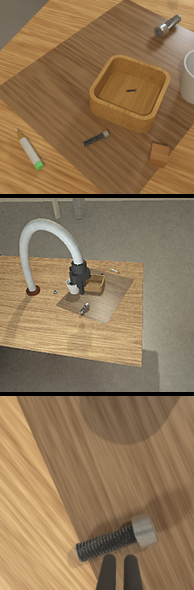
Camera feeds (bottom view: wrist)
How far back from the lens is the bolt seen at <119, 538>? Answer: Close to 216 mm.
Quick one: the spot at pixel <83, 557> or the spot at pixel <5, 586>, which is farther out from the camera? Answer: the spot at pixel <5, 586>
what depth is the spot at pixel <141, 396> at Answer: Close to 228 mm.
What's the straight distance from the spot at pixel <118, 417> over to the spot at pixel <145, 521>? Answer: approx 106 mm
